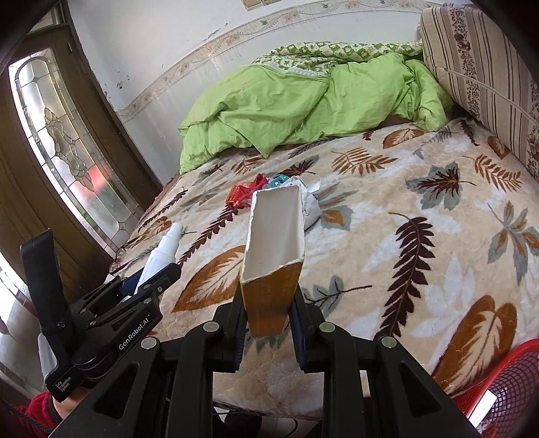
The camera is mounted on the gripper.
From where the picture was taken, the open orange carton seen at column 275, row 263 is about 7.9 centimetres away.
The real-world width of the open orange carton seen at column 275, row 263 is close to 2.3 centimetres.
